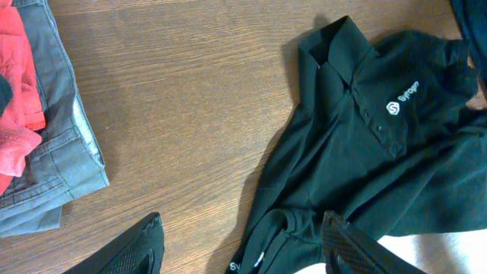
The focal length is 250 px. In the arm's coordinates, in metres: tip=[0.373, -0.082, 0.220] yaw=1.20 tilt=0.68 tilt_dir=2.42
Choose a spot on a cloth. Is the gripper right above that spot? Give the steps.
Cloth: at (65, 175)
Going straight down, the gripper lands at: (195, 194)
Offset right in the picture ≈ -0.128 m
Offset up in the picture ≈ 0.021 m
Picture right, in the arm's axes = (cos(yaw), sin(yaw)) = (cos(1.20), sin(1.20)) = (0.362, 0.932)
Picture up, in the arm's axes = (-sin(yaw), cos(yaw)) = (-0.932, 0.362)
Move = offset right * picture right + offset up * picture up = -0.128 * (0.362, 0.932) + 0.021 * (-0.932, 0.362) = (-0.066, -0.112) m
Goal = tip + move = (0.373, -0.082) + (-0.066, -0.112) = (0.307, -0.194) m
Distance to move = sqrt((-0.066)^2 + (-0.112)^2) = 0.130 m
Lined up (within 0.02 m)? 0.130 >= 0.02, so no
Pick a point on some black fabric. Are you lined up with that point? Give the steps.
Black fabric: at (4, 98)
Going straight down, the gripper lands at: (195, 194)
Offset right in the picture ≈ -0.172 m
Offset up in the picture ≈ 0.086 m
Picture right, in the arm's axes = (cos(yaw), sin(yaw)) = (cos(1.20), sin(1.20)) = (0.362, 0.932)
Picture up, in the arm's axes = (-sin(yaw), cos(yaw)) = (-0.932, 0.362)
Move = offset right * picture right + offset up * picture up = -0.172 * (0.362, 0.932) + 0.086 * (-0.932, 0.362) = (-0.142, -0.129) m
Goal = tip + move = (0.373, -0.082) + (-0.142, -0.129) = (0.231, -0.211) m
Distance to move = sqrt((-0.142)^2 + (-0.129)^2) = 0.192 m
Lined up (within 0.02 m)? 0.192 >= 0.02, so no
